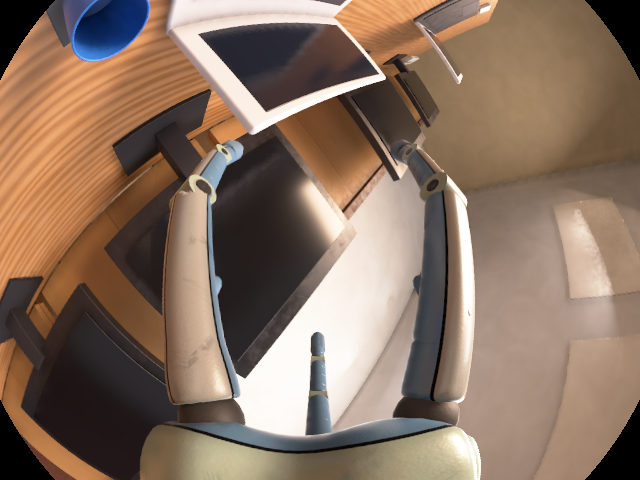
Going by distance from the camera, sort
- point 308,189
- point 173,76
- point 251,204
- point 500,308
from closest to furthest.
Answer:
1. point 173,76
2. point 251,204
3. point 308,189
4. point 500,308

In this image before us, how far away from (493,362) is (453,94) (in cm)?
330.4

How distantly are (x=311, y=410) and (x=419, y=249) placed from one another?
2.811 meters

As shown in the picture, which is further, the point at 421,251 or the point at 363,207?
the point at 421,251

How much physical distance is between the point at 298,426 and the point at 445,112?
4.237 metres

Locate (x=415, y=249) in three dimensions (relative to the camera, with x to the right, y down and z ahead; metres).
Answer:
(1.203, 0.120, 2.533)

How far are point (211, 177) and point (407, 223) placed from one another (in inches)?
103.99

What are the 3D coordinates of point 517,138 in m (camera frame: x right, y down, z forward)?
(2.877, -1.478, 1.942)

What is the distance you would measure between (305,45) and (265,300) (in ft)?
1.746

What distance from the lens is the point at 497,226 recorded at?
84.03 inches

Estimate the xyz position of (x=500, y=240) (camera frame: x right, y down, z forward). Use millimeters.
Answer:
(2179, 6, 1963)

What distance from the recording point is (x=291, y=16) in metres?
0.252

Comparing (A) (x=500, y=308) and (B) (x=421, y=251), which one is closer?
(A) (x=500, y=308)

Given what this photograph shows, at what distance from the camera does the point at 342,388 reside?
5.468ft

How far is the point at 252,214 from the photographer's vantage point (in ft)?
1.588

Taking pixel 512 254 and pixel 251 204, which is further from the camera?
pixel 512 254

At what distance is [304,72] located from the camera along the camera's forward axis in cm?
25.2

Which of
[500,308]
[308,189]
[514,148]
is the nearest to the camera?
[308,189]

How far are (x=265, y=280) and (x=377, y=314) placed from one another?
5.871ft

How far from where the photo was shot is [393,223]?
2.286 metres

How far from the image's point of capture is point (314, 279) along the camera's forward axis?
1.891ft

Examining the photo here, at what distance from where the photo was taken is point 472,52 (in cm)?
154.4

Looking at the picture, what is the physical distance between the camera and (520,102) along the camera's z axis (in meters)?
1.570
